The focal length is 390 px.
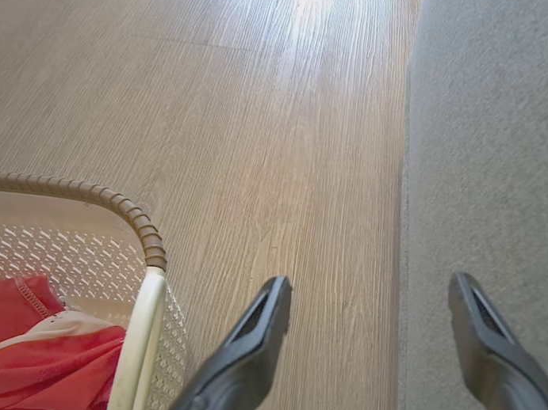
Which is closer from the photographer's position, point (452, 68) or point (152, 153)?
point (452, 68)

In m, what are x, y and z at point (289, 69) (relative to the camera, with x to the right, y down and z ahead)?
(0.022, -0.182, 0.544)

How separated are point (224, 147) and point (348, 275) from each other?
0.210 metres

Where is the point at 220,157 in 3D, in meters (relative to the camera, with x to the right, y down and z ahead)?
(-0.058, -0.052, 0.471)

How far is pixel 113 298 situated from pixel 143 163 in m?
0.188

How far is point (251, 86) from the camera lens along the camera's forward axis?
0.530m

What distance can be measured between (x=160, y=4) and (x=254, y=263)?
1.497ft

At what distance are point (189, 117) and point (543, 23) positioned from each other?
0.430 meters

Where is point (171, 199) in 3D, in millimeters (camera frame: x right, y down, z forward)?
(-103, -4, 445)

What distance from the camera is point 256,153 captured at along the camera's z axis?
0.469 m

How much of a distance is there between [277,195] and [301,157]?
5.9 cm

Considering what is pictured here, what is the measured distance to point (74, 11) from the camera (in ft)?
2.117

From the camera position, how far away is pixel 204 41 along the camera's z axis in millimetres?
585

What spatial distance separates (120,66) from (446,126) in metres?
0.483

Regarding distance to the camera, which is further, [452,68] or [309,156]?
[309,156]

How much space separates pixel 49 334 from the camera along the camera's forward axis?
32.4 centimetres

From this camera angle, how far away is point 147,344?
0.696ft

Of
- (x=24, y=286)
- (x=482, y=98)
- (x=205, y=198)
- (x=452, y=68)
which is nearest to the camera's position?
(x=482, y=98)

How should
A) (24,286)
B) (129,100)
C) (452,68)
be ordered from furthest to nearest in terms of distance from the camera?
(129,100) → (24,286) → (452,68)

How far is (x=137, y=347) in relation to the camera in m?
0.206

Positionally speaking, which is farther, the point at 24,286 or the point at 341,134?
the point at 341,134

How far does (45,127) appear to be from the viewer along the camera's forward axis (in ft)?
1.710

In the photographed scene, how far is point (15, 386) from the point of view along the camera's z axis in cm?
29.5
